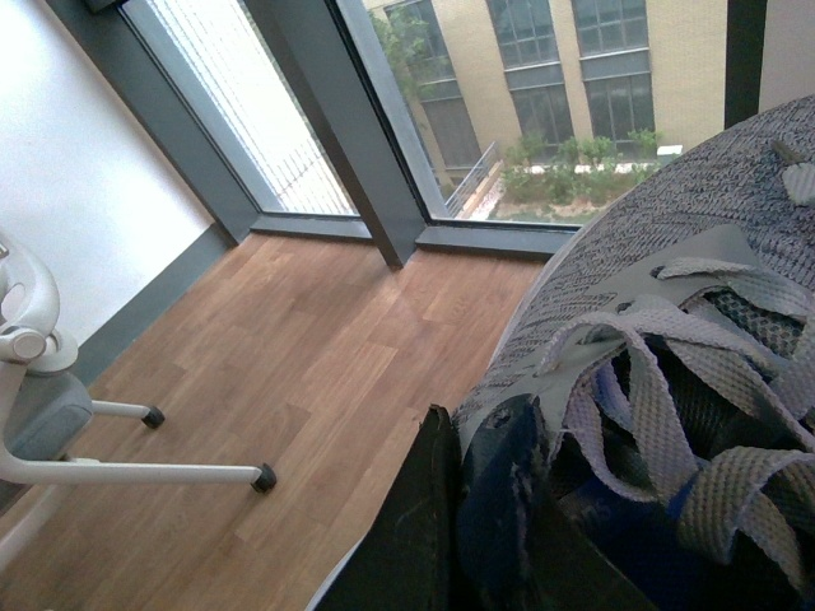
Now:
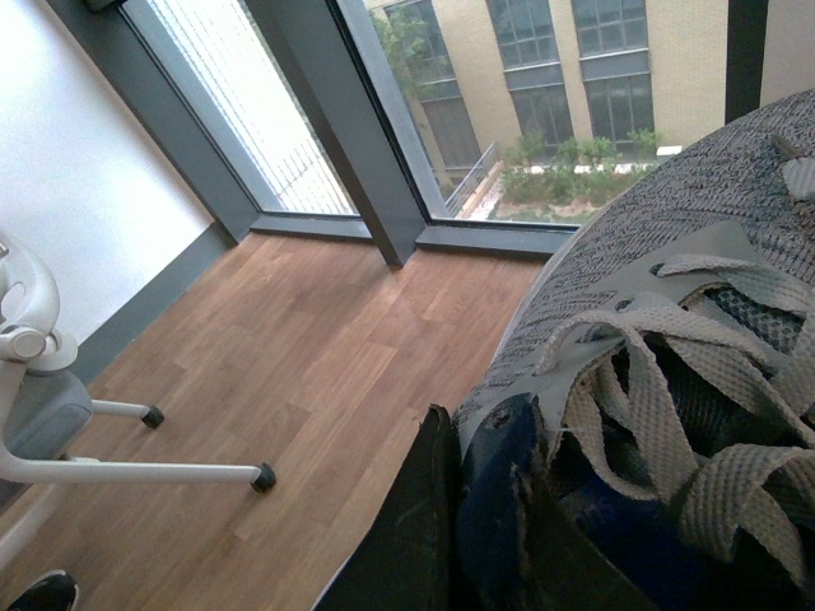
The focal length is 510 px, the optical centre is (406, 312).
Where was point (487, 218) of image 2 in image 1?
[487, 218]
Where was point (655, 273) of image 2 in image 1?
[655, 275]
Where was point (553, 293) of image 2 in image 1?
[553, 294]
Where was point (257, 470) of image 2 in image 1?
[258, 470]
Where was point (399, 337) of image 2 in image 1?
[399, 338]
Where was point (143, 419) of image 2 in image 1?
[143, 420]
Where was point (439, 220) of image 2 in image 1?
[440, 221]
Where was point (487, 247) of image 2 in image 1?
[487, 247]
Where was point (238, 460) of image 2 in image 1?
[239, 460]
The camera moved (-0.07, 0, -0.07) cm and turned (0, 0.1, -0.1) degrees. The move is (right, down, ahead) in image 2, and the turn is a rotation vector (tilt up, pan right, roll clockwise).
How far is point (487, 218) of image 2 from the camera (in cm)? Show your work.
Same point in image 1: (487, 218)
Lens distortion: small
Without the rotation = (487, 218) rotated by (0, -0.1, 0.1) degrees = (486, 218)
Disparity in x = 486 - 487 = -1 px, too small to triangulate
Depth ~ 140.9 cm
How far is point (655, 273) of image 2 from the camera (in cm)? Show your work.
Same point in image 1: (655, 275)
Lens distortion: small
Without the rotation = (655, 275) rotated by (0, -0.1, 0.1) degrees = (654, 275)
Disparity in y = 275 - 273 = 2 px, too small to triangulate
Depth ~ 11.3 cm
